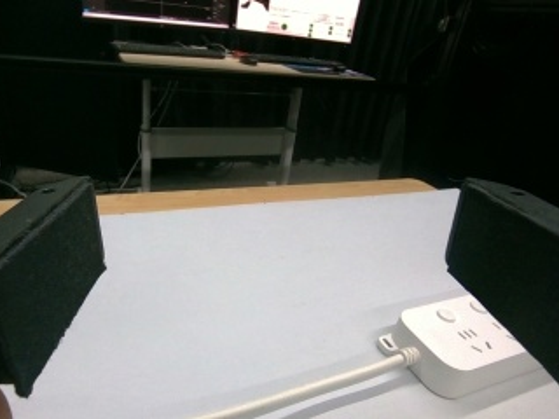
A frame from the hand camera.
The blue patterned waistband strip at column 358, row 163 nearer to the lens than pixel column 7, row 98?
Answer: I can't see the blue patterned waistband strip here.
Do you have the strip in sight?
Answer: Yes.
